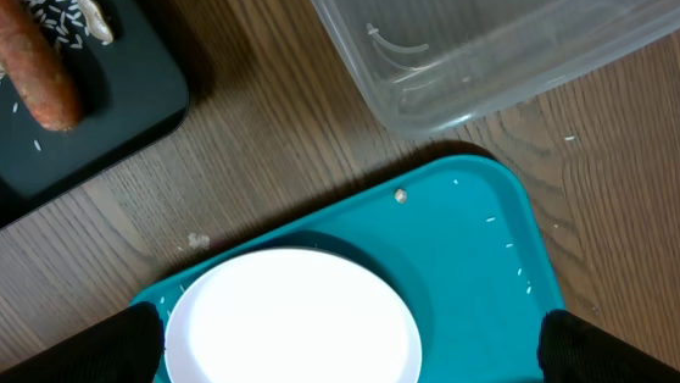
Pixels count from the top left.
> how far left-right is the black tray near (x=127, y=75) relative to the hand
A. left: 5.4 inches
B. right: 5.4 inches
A. left: 5.4 inches
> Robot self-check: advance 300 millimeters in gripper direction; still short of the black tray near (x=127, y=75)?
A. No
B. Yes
A. No
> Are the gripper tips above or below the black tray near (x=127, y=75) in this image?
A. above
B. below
B. below
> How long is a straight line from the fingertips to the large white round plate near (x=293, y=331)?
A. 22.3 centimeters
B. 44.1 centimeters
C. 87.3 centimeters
A. 22.3 centimeters
